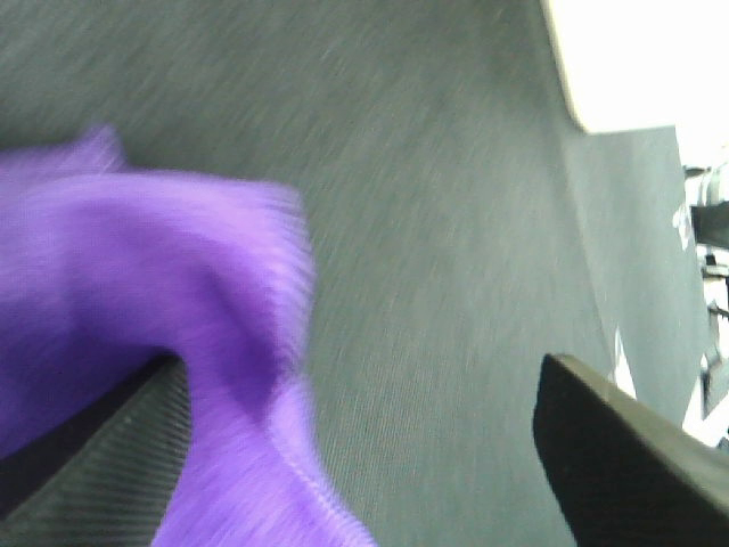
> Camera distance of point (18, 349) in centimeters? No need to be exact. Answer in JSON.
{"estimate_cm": 11}
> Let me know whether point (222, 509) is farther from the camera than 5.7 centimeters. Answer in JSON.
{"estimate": true}
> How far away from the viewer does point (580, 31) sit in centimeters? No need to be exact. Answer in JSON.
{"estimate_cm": 33}
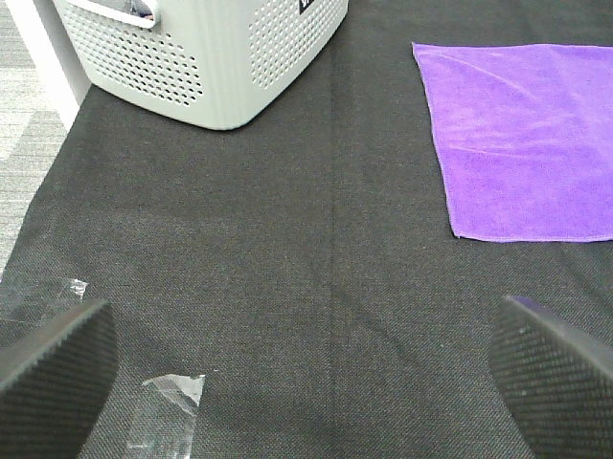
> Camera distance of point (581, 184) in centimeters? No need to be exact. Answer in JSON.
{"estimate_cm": 49}
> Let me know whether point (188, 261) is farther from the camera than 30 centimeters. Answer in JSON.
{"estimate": true}
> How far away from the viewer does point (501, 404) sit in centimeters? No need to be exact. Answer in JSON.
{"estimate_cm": 35}
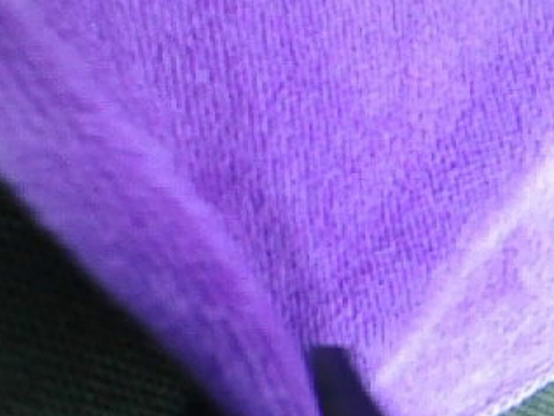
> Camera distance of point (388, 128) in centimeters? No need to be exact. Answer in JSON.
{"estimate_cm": 12}
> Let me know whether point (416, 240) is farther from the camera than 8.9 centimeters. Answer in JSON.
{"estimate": true}
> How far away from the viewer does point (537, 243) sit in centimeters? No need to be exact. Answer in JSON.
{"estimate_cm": 14}
